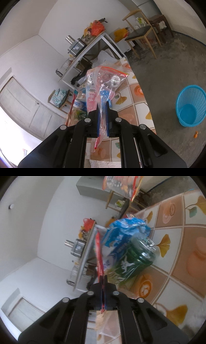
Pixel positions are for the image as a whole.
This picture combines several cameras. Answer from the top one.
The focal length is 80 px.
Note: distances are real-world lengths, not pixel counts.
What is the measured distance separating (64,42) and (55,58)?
60.0 cm

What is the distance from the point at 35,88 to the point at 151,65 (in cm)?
237.3

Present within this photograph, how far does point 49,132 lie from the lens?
4.324ft

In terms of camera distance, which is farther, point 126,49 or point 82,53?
point 126,49

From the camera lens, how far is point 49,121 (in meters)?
1.49

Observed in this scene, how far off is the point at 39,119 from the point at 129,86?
79.10 inches

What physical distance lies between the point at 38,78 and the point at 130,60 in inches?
86.11

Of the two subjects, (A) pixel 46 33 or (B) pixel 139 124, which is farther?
(A) pixel 46 33

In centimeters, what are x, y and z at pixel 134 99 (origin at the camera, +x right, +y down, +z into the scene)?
(11.4, 4.8, 25.8)

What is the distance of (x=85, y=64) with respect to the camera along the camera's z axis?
2.12m

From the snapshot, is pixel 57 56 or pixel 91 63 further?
pixel 57 56

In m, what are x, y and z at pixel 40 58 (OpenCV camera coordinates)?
(-1.839, -0.805, 1.759)

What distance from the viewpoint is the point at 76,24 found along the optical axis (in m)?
1.72

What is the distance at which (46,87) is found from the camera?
5.452ft

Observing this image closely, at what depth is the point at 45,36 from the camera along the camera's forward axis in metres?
1.92

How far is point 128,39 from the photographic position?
0.98 metres

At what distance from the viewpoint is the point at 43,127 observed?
126.3cm
